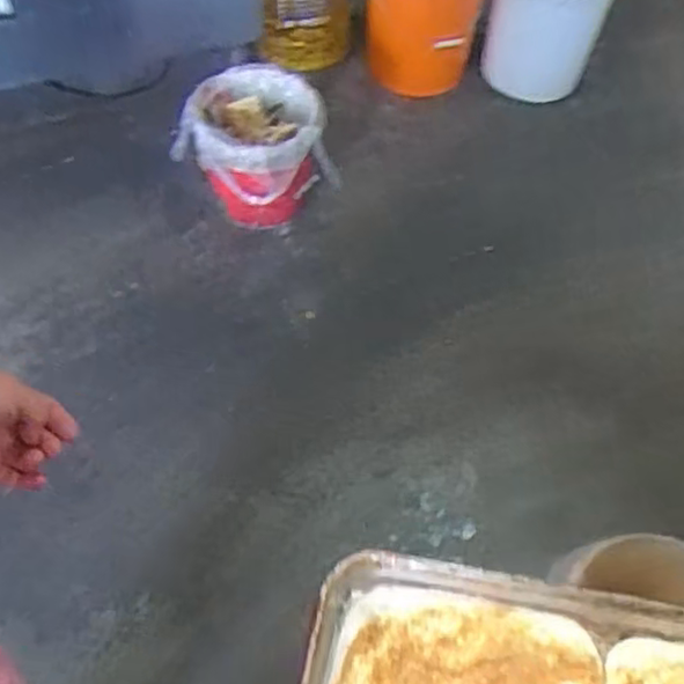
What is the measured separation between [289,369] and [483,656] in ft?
3.606

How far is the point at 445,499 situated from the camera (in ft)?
4.664

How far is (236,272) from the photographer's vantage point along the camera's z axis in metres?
1.707

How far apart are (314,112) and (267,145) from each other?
5.61 inches

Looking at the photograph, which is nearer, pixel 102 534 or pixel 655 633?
pixel 655 633

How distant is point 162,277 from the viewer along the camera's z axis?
66.73 inches

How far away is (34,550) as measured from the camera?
51.11 inches

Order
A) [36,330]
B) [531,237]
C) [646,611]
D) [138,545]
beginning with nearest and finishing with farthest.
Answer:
1. [646,611]
2. [138,545]
3. [36,330]
4. [531,237]

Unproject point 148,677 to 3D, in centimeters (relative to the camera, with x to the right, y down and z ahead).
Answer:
(-31.6, 54.8, 124.3)

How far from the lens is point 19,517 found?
4.319ft

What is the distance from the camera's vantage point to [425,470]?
4.798 feet

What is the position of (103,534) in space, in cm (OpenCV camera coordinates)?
(-41.4, 33.4, 133.0)

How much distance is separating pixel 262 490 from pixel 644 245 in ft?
3.841

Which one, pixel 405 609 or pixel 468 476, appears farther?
pixel 468 476

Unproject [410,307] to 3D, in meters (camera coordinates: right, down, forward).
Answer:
(0.153, -0.077, 1.707)

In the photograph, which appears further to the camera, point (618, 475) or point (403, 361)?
point (403, 361)

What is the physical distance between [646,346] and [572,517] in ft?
1.818

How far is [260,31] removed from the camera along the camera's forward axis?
1.934 meters

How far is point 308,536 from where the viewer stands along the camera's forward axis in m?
1.351

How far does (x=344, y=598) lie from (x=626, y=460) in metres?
1.087

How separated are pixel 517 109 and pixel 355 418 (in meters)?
1.033

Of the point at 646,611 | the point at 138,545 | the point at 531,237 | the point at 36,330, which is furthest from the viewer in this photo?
the point at 531,237

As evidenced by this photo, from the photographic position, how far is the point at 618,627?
0.538 meters
